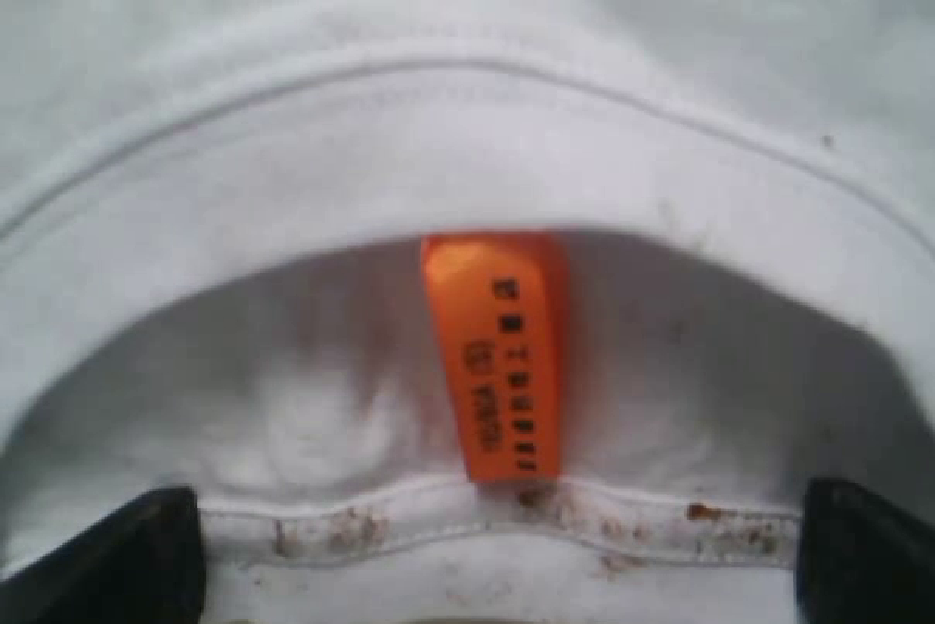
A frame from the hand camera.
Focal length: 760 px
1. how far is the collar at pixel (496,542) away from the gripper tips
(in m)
0.005
